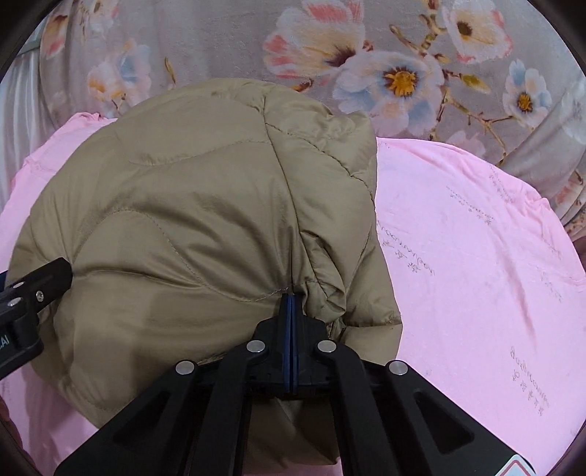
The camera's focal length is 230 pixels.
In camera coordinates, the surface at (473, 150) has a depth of 35.3 centimetres.
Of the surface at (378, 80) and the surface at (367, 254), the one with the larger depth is the surface at (378, 80).
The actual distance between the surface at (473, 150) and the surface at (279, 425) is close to 57.1 centimetres.
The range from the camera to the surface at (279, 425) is 7.6 centimetres.
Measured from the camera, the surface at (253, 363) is 6.9 centimetres away.
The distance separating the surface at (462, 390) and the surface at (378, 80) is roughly 45.3 centimetres.
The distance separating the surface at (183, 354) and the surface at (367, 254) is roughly 11.1 centimetres.
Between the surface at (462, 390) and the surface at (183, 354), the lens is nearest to the surface at (183, 354).
